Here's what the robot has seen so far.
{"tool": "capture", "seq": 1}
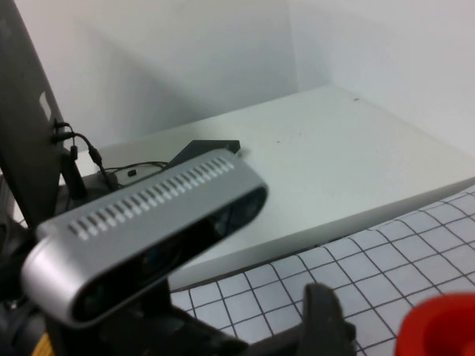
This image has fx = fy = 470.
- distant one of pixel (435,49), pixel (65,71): Pixel (65,71).
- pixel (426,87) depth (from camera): 844 millimeters.
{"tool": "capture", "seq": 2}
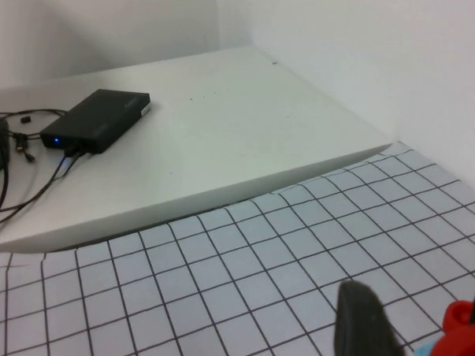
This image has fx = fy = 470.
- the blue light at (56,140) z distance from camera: 770 millimeters.
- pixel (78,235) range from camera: 619 millimeters.
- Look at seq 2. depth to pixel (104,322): 474 millimeters.
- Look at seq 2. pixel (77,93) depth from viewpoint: 976 millimeters.
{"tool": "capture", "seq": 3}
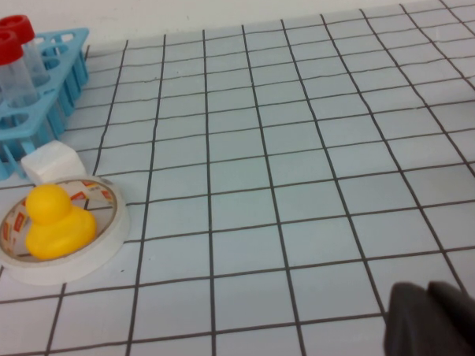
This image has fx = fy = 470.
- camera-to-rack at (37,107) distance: 388 millimeters.
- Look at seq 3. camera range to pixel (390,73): 479 millimeters.
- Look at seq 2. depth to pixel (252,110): 875 millimeters.
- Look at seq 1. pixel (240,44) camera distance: 1267 millimeters.
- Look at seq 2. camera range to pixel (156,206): 644 millimeters.
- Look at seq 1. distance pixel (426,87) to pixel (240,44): 566 millimeters.
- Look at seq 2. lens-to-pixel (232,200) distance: 687 millimeters.
